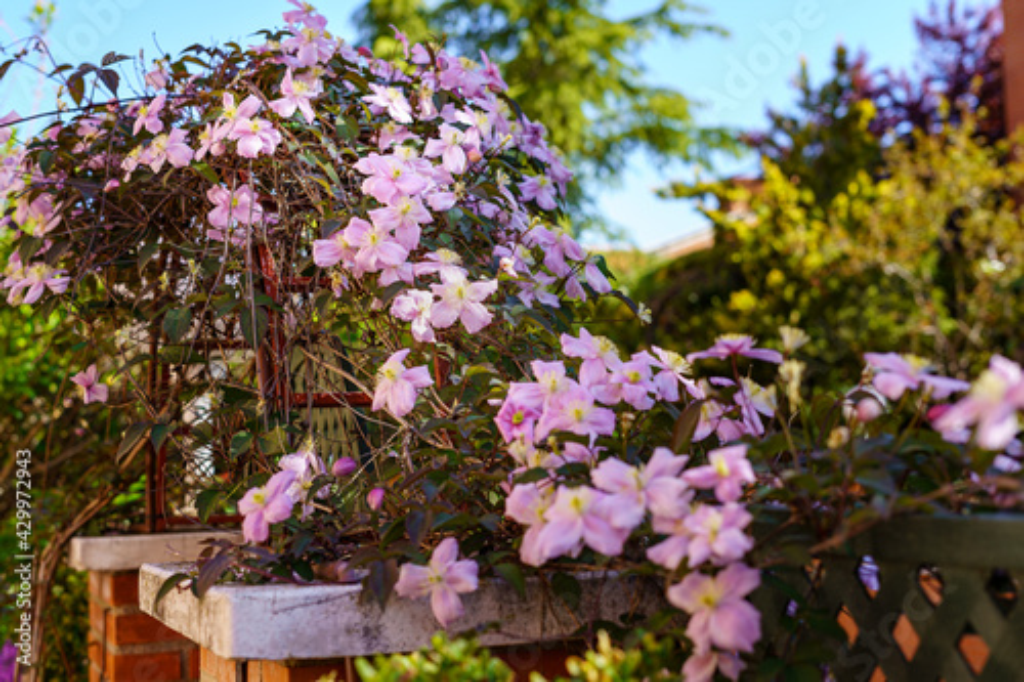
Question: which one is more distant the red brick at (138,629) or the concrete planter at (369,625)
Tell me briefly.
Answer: That's the red brick.

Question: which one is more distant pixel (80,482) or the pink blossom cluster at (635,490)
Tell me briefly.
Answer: That's pixel (80,482).

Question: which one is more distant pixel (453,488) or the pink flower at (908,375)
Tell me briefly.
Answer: That's pixel (453,488).

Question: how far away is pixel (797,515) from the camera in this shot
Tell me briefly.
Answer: It's about 1.081 meters away.

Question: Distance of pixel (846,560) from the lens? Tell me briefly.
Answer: Maybe 1.096 meters.

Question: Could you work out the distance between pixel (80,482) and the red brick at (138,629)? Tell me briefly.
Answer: That's roughly 0.451 meters.

